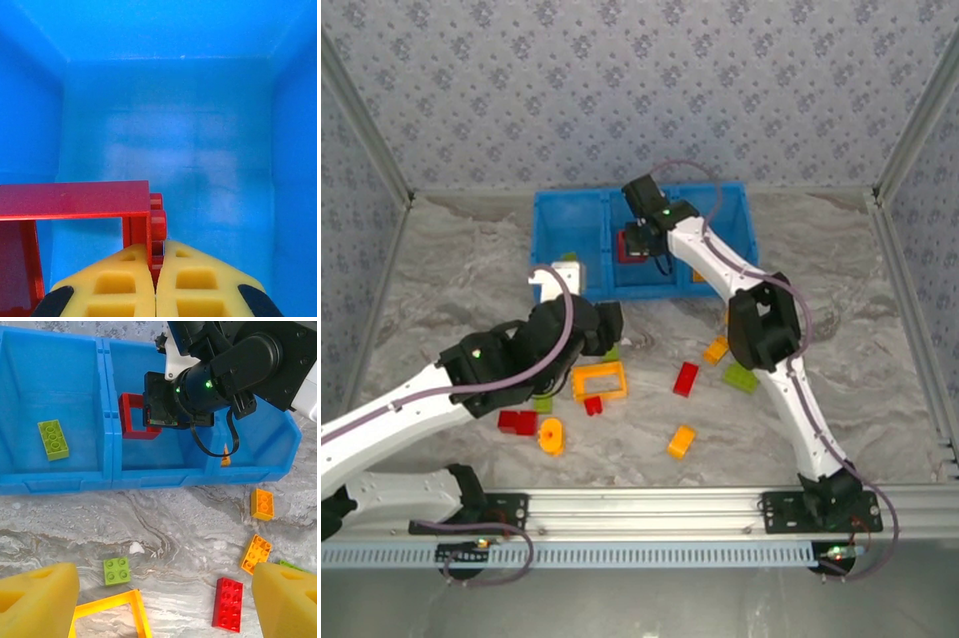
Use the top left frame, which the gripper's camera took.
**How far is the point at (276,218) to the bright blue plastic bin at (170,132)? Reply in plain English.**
The direct distance between the point at (276,218) and the bright blue plastic bin at (170,132) works out to 2.9 in.

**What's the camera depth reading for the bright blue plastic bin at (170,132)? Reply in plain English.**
The bright blue plastic bin at (170,132) lies at roughly 6.0 in from the camera.

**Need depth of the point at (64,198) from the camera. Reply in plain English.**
From where the picture was taken, the point at (64,198) is about 3.1 in away.

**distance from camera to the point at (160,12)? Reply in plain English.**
The estimated depth of the point at (160,12) from the camera is 4.8 in.

